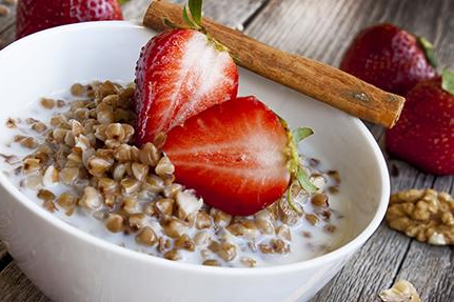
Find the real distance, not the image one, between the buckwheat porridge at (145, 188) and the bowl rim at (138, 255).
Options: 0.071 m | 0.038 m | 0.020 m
0.038 m
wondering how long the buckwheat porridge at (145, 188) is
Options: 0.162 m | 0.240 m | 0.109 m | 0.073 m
0.109 m
